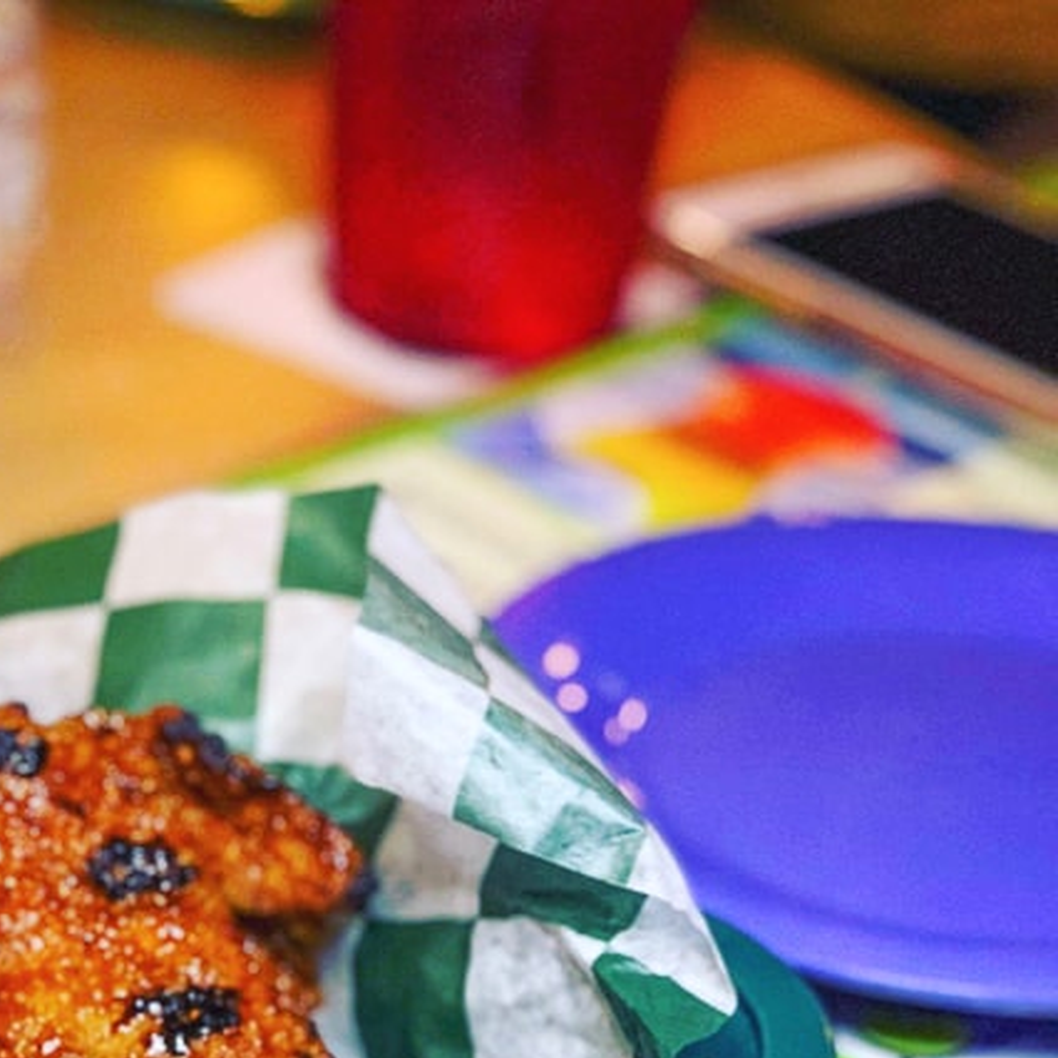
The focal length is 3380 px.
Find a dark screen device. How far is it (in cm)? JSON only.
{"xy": [890, 262], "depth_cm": 93.1}
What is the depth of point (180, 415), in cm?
90.6
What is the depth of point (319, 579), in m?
0.653
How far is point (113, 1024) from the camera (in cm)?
57.7
